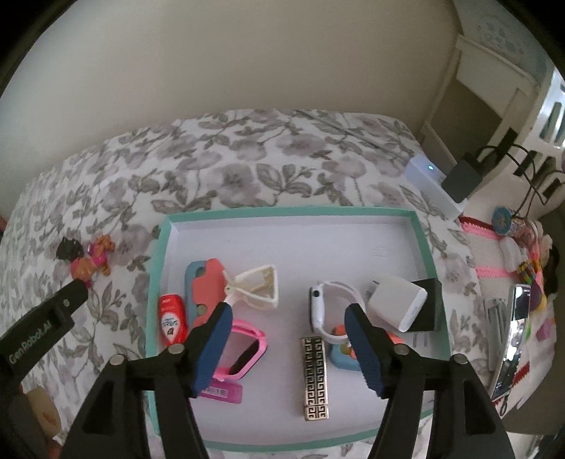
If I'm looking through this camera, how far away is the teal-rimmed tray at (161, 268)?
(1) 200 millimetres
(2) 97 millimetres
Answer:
1
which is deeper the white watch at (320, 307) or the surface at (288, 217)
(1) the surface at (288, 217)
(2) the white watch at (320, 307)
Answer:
1
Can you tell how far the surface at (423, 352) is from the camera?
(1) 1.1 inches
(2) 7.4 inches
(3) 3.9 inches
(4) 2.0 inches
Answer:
2
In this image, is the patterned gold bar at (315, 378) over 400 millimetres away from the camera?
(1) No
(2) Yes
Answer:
1
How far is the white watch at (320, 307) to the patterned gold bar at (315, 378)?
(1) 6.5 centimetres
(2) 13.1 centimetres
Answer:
1
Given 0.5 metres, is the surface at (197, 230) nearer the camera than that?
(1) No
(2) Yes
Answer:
2
